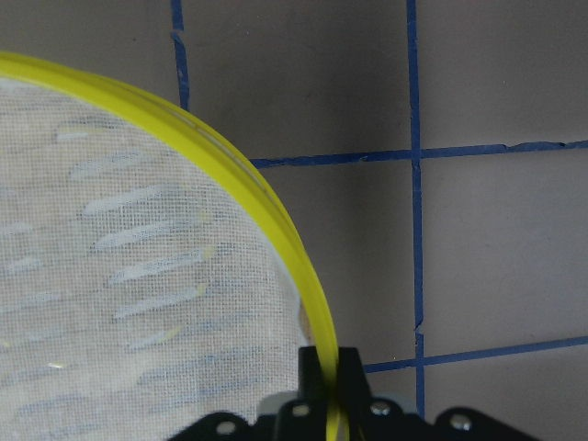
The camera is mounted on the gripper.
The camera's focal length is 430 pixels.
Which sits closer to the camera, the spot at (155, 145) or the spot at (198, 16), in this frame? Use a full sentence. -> Of the spot at (155, 145) and the spot at (198, 16), the camera is closer to the spot at (155, 145).
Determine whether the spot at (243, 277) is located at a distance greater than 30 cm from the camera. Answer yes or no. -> no
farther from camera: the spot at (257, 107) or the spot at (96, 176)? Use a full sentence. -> Of the spot at (257, 107) and the spot at (96, 176), the camera is farther from the spot at (257, 107).
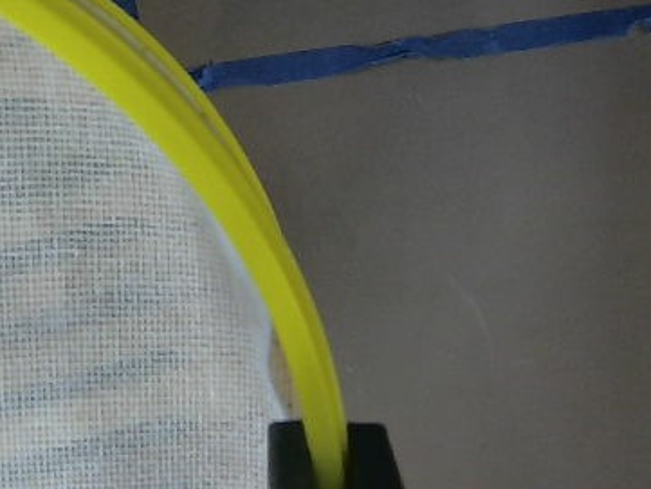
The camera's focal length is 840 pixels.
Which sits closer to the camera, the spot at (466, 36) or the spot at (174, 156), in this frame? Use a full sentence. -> Of the spot at (466, 36) and the spot at (174, 156), the camera is closer to the spot at (174, 156).
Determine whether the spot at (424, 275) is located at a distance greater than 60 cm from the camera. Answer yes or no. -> no
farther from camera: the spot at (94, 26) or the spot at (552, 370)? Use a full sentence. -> Of the spot at (94, 26) and the spot at (552, 370), the camera is farther from the spot at (552, 370).
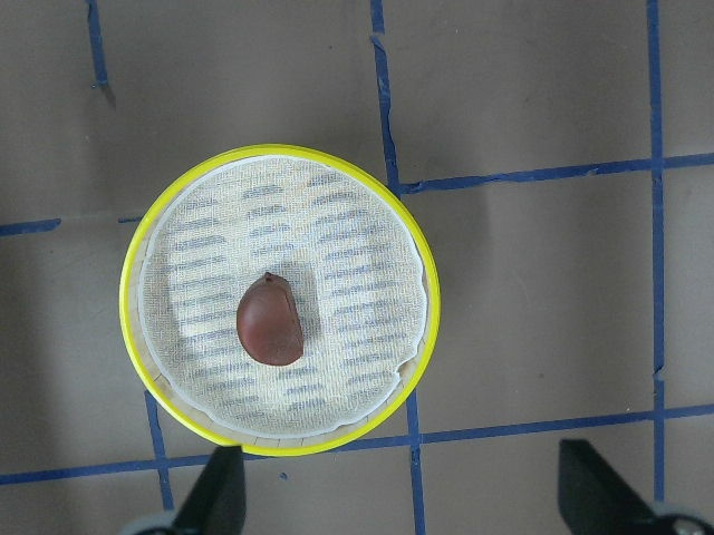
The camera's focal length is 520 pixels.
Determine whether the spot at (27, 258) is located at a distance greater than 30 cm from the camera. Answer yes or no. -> yes
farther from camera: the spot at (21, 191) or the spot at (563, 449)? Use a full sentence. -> Of the spot at (21, 191) and the spot at (563, 449), the camera is farther from the spot at (21, 191).
